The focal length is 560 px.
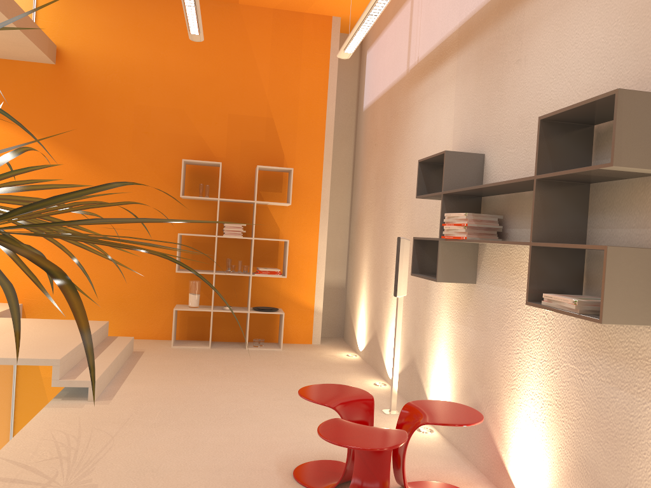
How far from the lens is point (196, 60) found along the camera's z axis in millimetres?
6329

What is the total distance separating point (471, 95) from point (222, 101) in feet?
11.5

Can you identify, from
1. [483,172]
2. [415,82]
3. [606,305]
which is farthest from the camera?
[415,82]

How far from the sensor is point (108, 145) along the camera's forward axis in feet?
20.3

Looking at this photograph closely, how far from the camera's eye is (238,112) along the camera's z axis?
6.42 m

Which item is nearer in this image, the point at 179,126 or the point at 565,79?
the point at 565,79

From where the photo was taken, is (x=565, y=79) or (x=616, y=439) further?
(x=565, y=79)

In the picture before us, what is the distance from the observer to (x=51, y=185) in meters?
2.22

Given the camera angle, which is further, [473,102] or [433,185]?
[433,185]

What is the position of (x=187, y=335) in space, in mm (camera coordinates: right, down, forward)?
(-1561, 1042, 6394)

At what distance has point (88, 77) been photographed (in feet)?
20.1

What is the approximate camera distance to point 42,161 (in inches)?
239

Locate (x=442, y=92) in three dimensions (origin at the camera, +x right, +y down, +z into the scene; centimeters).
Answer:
(86, -112, 417)

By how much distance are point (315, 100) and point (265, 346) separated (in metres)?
2.88

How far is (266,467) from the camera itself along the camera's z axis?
3.10 m

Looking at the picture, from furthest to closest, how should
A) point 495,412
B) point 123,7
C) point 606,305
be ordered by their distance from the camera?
point 123,7, point 495,412, point 606,305

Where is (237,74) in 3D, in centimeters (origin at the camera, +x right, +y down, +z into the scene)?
(-100, -193, 641)

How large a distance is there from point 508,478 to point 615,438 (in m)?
0.90

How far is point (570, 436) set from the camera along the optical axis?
2.42m

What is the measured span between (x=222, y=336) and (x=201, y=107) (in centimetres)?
261

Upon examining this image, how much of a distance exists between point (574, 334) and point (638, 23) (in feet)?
4.19

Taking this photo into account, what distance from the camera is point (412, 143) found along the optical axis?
4782 mm

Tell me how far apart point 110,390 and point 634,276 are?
12.4 ft
